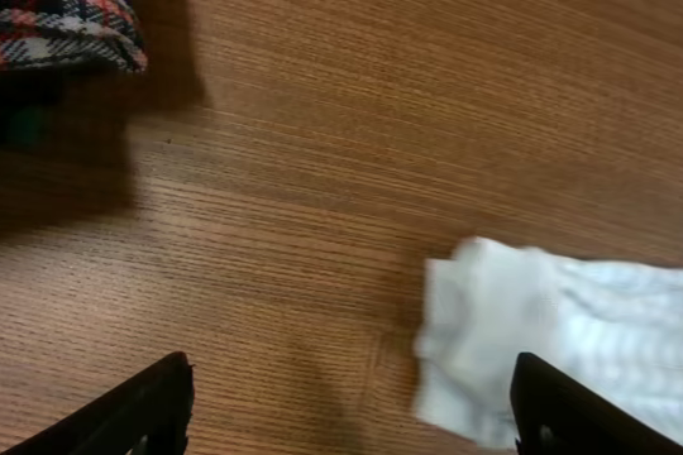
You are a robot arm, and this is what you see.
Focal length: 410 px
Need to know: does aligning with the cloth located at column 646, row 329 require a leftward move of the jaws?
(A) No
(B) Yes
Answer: (A) No
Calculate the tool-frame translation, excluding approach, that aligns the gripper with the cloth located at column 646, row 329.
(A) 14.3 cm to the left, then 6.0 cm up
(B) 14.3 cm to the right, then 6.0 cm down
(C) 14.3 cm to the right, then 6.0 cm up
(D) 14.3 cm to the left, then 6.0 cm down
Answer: (B) 14.3 cm to the right, then 6.0 cm down
